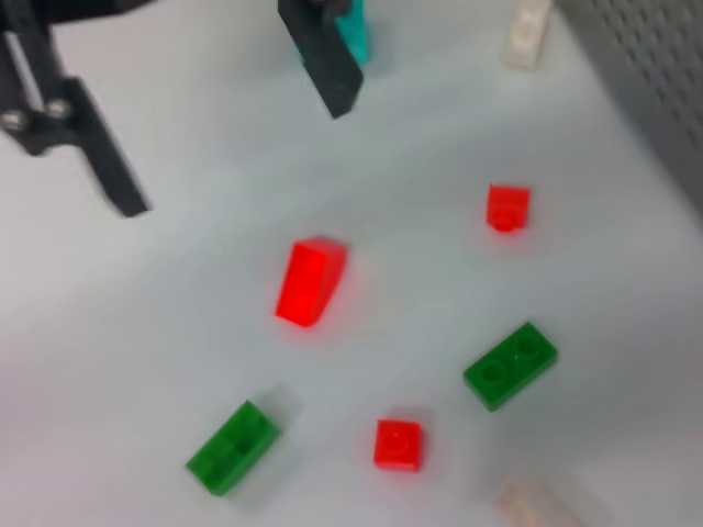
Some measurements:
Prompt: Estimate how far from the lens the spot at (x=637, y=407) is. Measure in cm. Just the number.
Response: 23.5

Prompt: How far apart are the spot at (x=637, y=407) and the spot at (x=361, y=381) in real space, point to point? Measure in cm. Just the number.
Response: 9.9

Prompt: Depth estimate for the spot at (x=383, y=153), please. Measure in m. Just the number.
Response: 0.297

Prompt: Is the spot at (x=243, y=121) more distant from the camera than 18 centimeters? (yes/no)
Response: yes

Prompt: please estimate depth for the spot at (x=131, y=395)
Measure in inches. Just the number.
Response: 10.6

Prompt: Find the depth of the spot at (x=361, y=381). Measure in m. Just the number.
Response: 0.256

